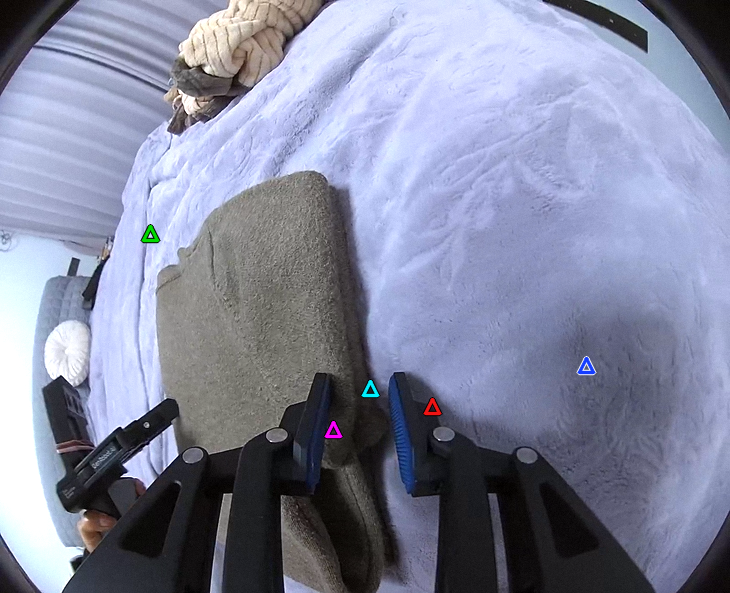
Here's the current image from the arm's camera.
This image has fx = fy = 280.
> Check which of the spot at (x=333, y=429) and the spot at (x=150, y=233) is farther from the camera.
the spot at (x=150, y=233)
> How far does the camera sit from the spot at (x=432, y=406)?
approximately 9.5 centimeters
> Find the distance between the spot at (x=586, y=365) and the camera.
approximately 7.0 centimeters
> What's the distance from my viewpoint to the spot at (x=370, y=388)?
approximately 12.4 centimeters
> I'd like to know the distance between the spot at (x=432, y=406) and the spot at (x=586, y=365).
approximately 5.8 centimeters
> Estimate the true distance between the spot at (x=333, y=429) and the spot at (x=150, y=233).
approximately 54.1 centimeters
